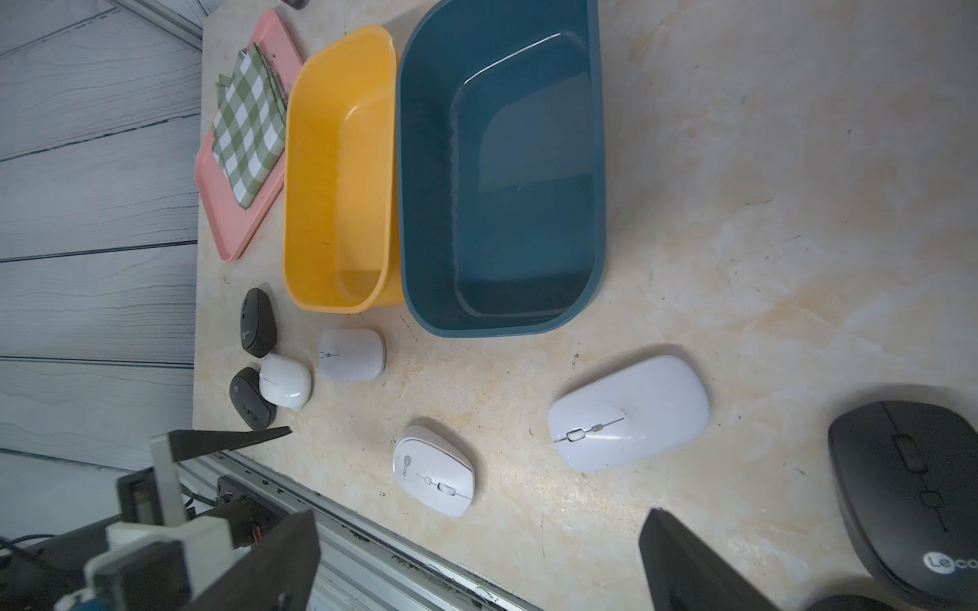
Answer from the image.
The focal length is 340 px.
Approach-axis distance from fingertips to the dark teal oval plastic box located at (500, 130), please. Approx. 11.0 inches
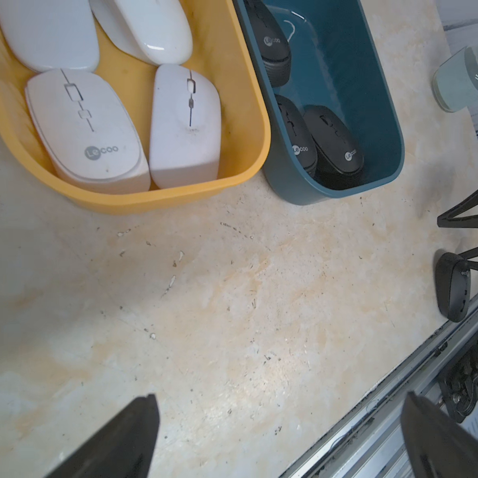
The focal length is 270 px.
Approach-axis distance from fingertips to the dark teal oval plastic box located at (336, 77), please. Approx. 12.8 inches
